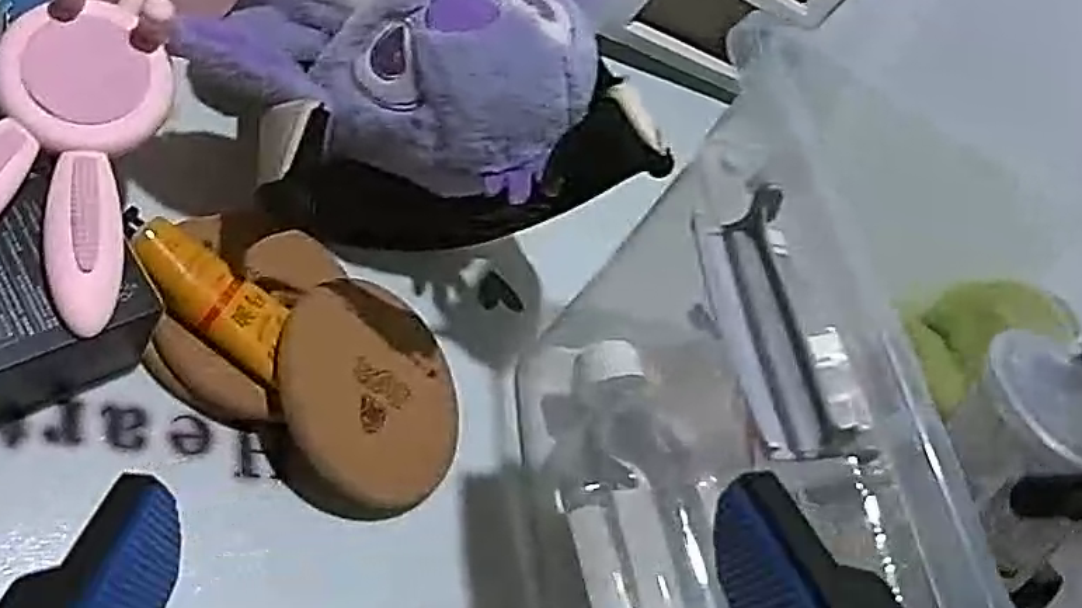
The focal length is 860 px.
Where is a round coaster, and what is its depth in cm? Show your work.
Location: (365, 391)
Edges: (329, 284), (404, 509)
Apparent span = √((404 - 329)² + (509 - 284)²) = 237 px
Physical span ≈ 9.6 cm
Distance = focal length · physical span / apparent span = 860 · 9.6 / 237 = 34.8 cm
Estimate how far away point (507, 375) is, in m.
0.420
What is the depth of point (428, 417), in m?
0.364
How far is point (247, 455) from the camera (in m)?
0.327
